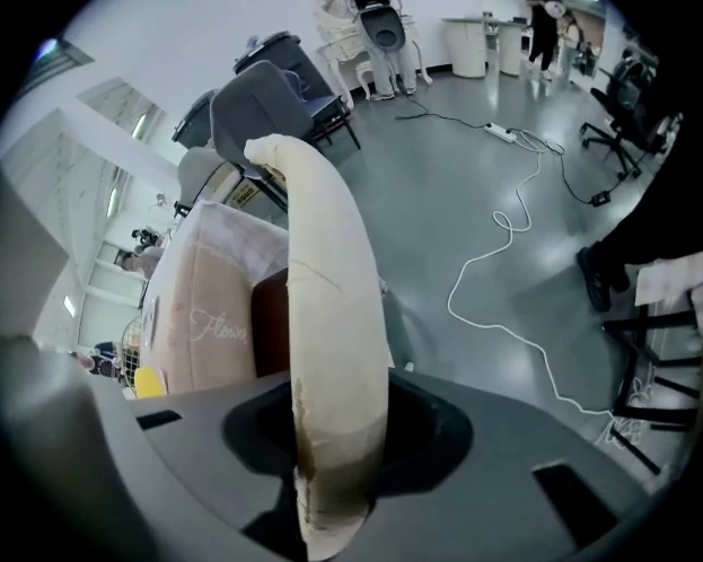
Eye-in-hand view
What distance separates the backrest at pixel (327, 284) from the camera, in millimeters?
about 72 mm

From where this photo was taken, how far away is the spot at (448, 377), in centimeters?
about 55.2 cm

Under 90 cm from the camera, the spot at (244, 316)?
yes

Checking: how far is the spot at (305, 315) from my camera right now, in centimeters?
about 6.8 cm

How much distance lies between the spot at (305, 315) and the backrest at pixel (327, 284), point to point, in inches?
about 0.6 in

